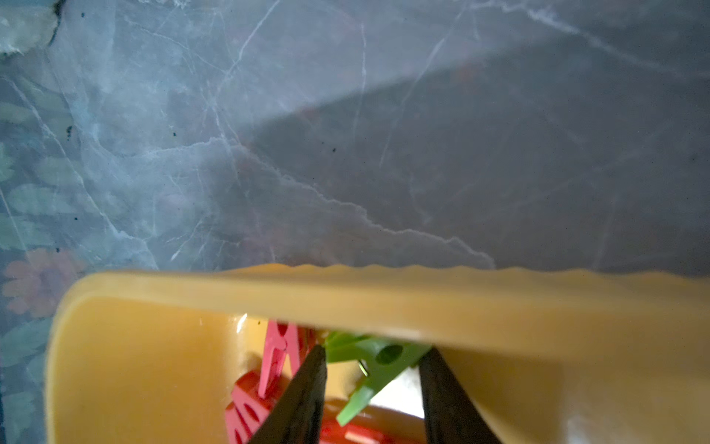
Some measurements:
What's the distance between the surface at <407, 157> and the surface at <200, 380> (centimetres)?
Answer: Approximately 13.0 cm
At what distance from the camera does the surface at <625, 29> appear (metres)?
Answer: Approximately 0.071 m
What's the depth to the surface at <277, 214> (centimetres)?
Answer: Approximately 12.2 cm
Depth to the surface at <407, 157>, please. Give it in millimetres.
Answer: Approximately 96 mm
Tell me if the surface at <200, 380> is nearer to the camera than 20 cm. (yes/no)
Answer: Yes
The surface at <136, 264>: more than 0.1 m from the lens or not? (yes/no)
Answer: Yes
